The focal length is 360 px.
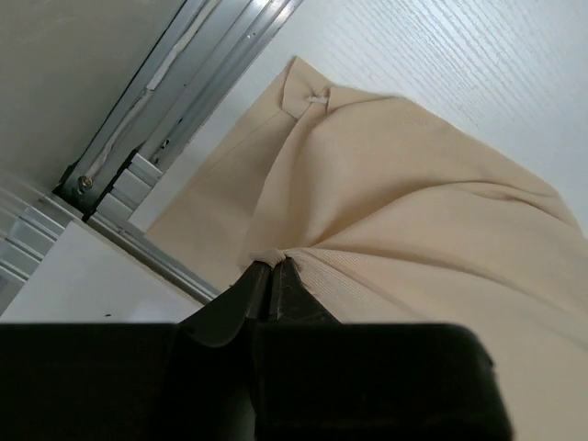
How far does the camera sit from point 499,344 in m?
0.28

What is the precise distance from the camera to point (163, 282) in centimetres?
32.5

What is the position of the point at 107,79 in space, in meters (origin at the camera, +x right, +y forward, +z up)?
(-0.127, 0.253, 0.102)

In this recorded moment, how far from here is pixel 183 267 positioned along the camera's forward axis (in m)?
0.33

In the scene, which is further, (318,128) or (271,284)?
(318,128)

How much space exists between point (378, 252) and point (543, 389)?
7.80 inches

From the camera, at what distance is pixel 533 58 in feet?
0.78

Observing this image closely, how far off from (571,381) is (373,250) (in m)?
0.22

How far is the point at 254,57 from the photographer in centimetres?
24.7

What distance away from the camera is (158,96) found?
29.9cm

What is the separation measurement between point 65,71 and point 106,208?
14.7 centimetres

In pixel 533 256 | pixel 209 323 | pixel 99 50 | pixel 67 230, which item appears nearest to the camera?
pixel 209 323

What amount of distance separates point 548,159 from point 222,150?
244mm

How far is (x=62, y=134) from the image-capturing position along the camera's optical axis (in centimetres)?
25.6

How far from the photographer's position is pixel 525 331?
283 millimetres

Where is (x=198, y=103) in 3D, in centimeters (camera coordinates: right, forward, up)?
(-6.7, 27.3, 9.1)

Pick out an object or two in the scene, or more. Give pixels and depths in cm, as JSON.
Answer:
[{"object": "fabric", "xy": [404, 202], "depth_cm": 24.9}]

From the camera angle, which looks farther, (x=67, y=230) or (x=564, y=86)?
(x=67, y=230)
